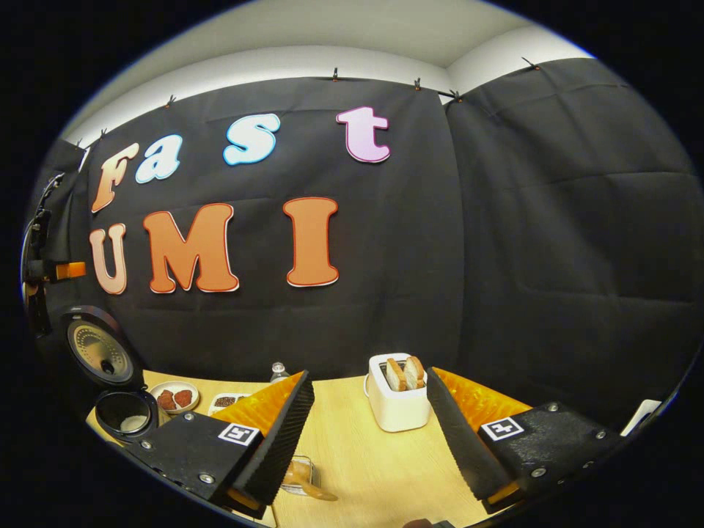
Input: 200 centimetres — is the point at (458, 105) closer than that to the camera? (Y/N)
Output: Y.
Input: 80 centimetres — is the point at (562, 253) closer than that to the camera? (Y/N)
Output: Y.
Input: 100 centimetres — is the point at (441, 270) closer than that to the camera? (Y/N)
Output: Y.
